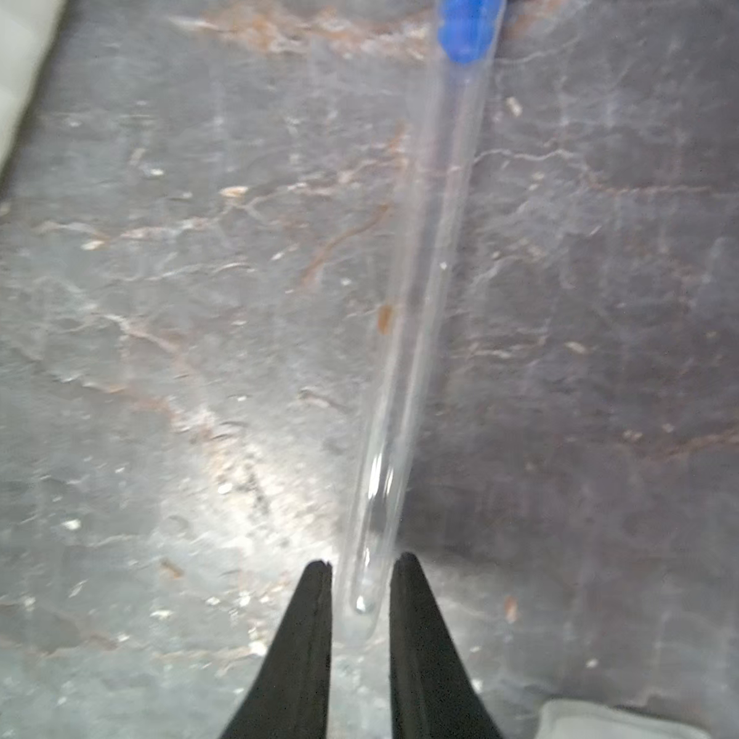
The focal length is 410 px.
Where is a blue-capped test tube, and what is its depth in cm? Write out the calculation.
Position in the image: (437, 206)
Edge pixels: (378, 311), (440, 323)
Apparent size = √((440 − 378)² + (323 − 311)²) = 63 px
Physical size ≈ 1.7 cm
Distance = focal length × physical size ÷ apparent size = 410 × 1.7 ÷ 63 = 11.1 cm
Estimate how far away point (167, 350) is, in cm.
12.5
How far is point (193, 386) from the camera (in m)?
0.124
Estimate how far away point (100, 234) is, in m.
0.124
